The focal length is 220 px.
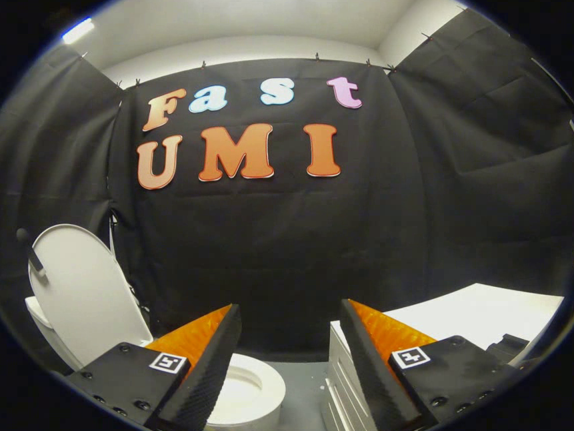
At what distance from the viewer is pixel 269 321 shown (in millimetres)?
1079

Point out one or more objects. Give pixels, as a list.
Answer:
- toilet bowl (251, 390)
- toilet lid (81, 290)
- white cabinet (457, 313)

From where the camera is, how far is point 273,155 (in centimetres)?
105.0

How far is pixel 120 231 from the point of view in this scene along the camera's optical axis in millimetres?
1096

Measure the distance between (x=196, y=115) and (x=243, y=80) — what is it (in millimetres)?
394

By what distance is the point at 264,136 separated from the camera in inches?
41.41

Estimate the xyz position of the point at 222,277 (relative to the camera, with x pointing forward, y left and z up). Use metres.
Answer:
(1.066, 0.339, -0.368)

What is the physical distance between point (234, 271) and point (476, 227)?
1.26 metres

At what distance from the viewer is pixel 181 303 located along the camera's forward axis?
1.10 metres

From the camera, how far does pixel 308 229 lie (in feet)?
3.43

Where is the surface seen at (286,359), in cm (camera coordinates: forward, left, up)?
(113.0, 0.9, -107.7)

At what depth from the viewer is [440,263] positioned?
99.7cm

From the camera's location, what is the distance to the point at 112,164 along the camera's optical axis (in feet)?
3.48

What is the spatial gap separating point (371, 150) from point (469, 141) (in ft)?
1.83

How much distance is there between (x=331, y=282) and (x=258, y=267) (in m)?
0.38
